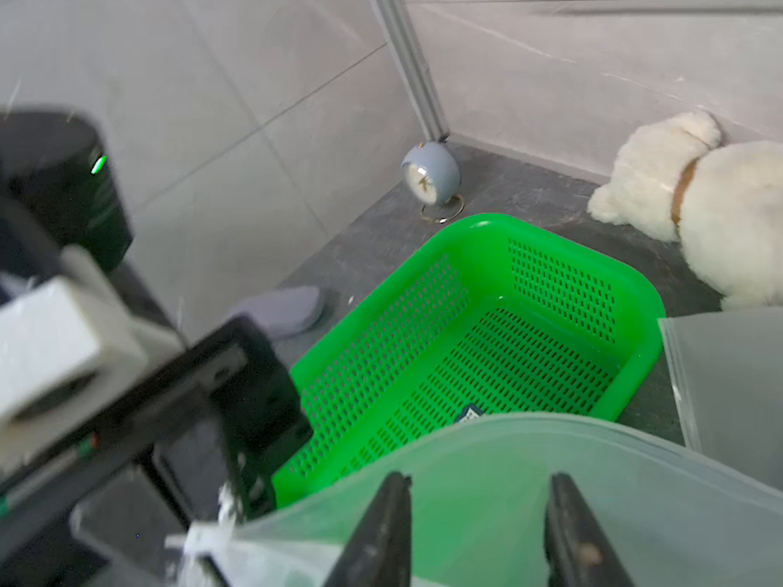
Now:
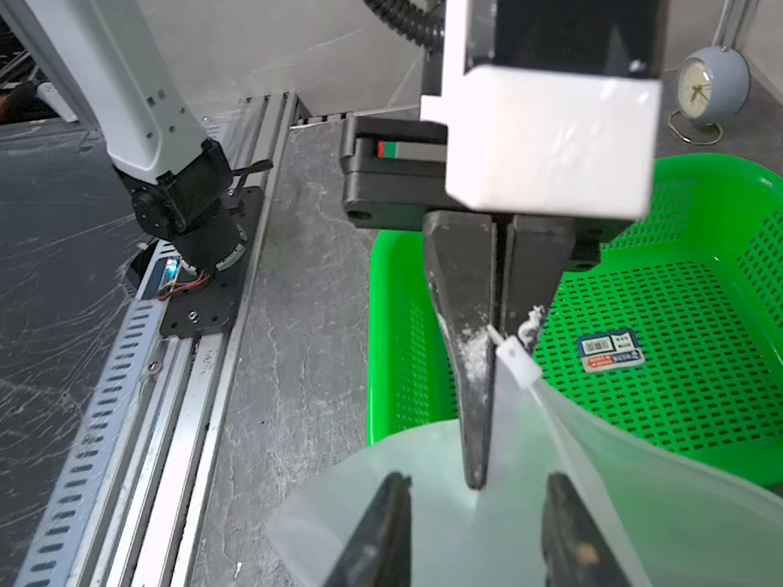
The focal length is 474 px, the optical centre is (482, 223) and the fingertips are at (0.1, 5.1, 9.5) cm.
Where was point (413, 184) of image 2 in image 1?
[36, 510]
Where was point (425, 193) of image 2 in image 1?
[53, 505]
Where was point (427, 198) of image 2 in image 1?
[57, 507]
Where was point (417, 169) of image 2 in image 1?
[36, 496]
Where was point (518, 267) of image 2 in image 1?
[184, 479]
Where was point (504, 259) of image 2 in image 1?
[166, 485]
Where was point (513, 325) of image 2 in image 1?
[212, 517]
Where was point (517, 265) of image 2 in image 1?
[181, 478]
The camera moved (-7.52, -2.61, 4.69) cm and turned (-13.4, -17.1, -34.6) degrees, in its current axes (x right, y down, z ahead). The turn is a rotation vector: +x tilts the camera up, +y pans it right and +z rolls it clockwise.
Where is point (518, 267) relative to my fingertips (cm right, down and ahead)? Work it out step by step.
Same point in image 1: (184, 479)
Lens distortion: small
With the camera's turn undone = (184, 479) rotated by (13.4, 17.1, 34.6) degrees = (315, 197)
Disparity in x = 315 - 518 = -203 px
Pixels from centre = 315 - 482 = -167 px
Depth = (focal length * move right - pixels from centre * move ahead) / disparity = (474 * (-7.52) - (-167) * 4.69) / (-203) = (-3564.48 - (-783.23)) / (-203) = -2781.25 / (-203) = 13.7 cm
Right of the camera = (x - centre x) * depth / focal length = (518 - 482) * 13.7 / 474 = 1.0 cm
Down from the camera = (y - centre y) * depth / focal length = (267 - 223) * 13.7 / 474 = 1.3 cm
From the fingertips = (right, down, depth) - fingertips = (1.0, 1.3, 13.7) - (0.1, 5.1, 9.5) = (0.9, -3.8, 4.2) cm
Would closing now pinch that exact spot? no
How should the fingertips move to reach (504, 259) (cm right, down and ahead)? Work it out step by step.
Same point in image 1: (166, 485)
Lens distortion: small
With the camera's turn undone = (166, 485) rotated by (13.4, 17.1, 34.6) degrees = (302, 193)
Disparity in x = 302 - 504 = -202 px
Pixels from centre = 302 - 482 = -180 px
Depth = (focal length * move right - pixels from centre * move ahead) / disparity = (474 * (-7.52) - (-180) * 4.69) / (-202) = (-3564.48 - (-844.2)) / (-202) = -2720.28 / (-202) = 13.5 cm
Right of the camera = (x - centre x) * depth / focal length = (504 - 482) * 13.5 / 474 = 0.6 cm
Down from the camera = (y - centre y) * depth / focal length = (259 - 223) * 13.5 / 474 = 1.0 cm
From the fingertips = (right, down, depth) - fingertips = (0.6, 1.0, 13.5) - (0.1, 5.1, 9.5) = (0.5, -4.1, 4.0) cm
Would closing now pinch that exact spot? no
